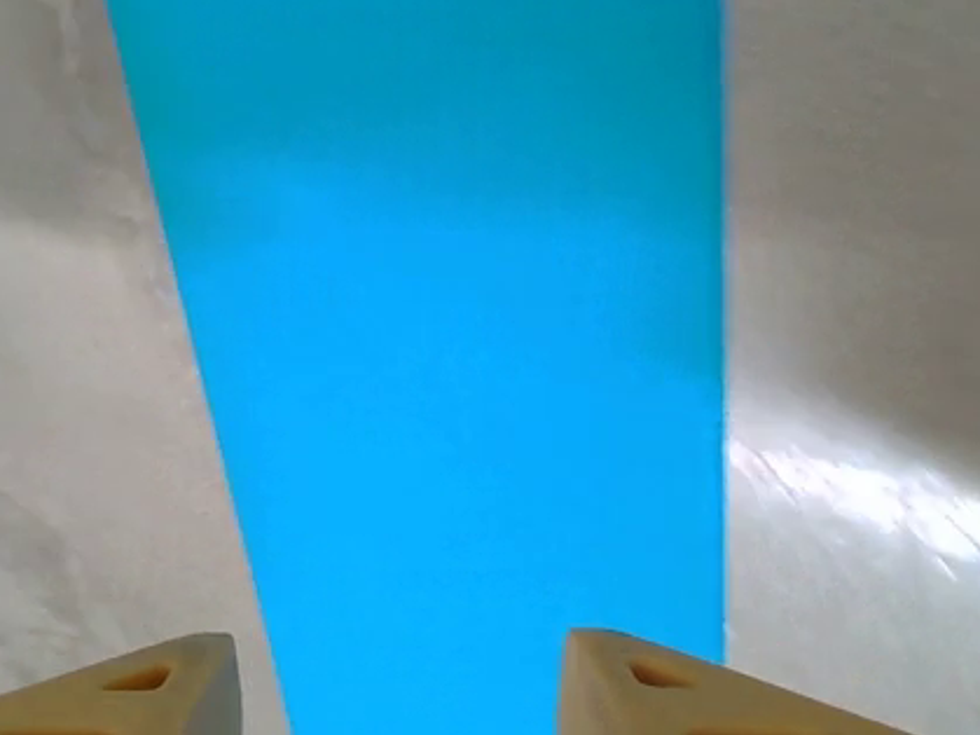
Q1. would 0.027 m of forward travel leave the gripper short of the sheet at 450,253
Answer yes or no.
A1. Yes

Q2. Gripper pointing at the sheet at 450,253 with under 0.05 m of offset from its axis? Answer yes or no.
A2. Yes

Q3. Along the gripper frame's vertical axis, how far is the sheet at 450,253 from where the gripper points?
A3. Up: 0.025 m

